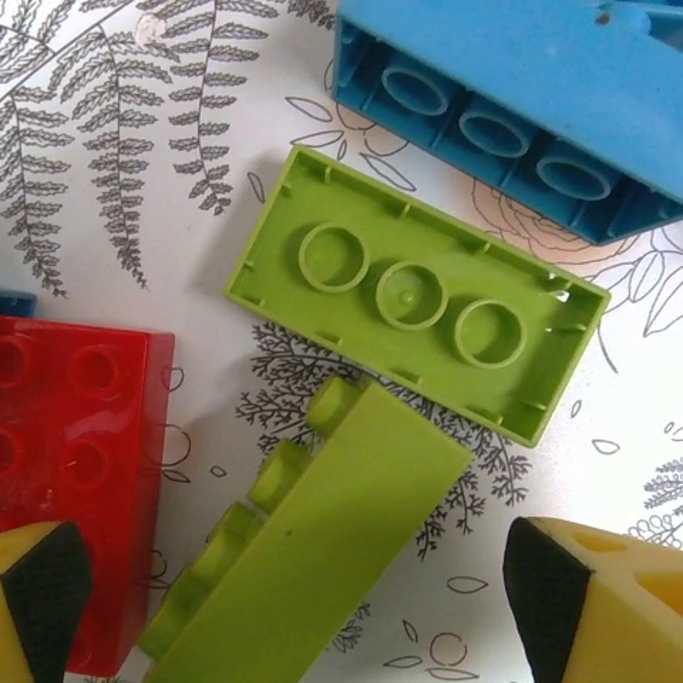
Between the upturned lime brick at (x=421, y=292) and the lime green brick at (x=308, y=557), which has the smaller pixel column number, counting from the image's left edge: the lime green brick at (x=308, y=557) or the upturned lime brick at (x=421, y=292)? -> the lime green brick
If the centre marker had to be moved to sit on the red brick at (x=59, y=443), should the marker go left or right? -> left
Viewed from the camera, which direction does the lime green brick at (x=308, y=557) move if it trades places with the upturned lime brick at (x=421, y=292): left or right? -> right
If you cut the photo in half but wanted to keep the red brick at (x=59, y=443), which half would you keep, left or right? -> left
